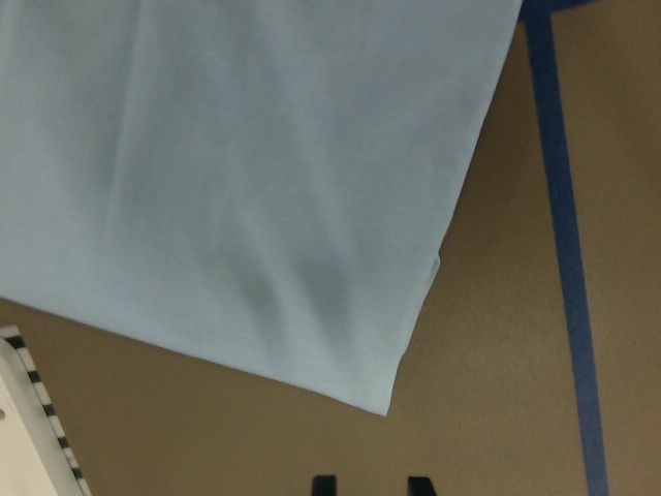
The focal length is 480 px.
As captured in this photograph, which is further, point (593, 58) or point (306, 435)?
point (306, 435)

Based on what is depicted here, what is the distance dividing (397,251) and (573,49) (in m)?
0.091

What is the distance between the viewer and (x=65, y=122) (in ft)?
0.584

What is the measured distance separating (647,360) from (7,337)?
26.4 cm

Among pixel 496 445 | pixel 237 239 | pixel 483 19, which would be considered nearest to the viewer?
pixel 483 19

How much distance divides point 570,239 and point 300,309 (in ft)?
0.349

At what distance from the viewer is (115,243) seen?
18.9 cm

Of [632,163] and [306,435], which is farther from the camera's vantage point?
[306,435]

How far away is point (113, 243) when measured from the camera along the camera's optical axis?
0.619 feet

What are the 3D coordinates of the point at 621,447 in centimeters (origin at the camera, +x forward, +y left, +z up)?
(20.2, -12.3, -8.5)

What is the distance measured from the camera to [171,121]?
0.175 metres

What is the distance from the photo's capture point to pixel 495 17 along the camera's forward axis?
15.6cm

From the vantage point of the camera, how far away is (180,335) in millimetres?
197

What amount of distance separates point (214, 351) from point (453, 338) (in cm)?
9.9

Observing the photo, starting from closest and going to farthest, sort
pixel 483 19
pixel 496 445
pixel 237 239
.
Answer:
pixel 483 19
pixel 237 239
pixel 496 445

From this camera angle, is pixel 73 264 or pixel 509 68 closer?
pixel 509 68

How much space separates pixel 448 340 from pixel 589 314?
2.16 inches

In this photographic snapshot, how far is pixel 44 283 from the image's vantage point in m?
0.194

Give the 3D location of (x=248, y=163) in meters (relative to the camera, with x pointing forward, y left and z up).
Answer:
(0.176, 0.031, 0.031)

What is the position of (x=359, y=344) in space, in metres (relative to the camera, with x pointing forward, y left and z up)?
(0.192, -0.011, -0.040)

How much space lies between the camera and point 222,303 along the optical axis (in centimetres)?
19.2

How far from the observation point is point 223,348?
0.198 meters

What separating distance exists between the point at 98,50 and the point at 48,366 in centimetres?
13.5
